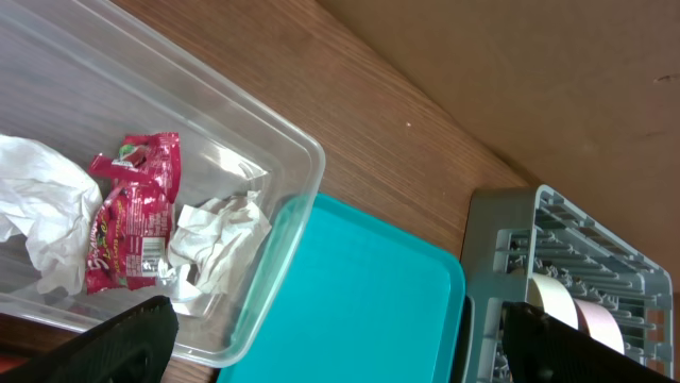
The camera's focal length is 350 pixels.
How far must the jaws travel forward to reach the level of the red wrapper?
17.0 cm

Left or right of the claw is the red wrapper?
left

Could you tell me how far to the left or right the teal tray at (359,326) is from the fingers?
2.2 cm to the right

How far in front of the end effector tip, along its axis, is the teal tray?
22.9 cm

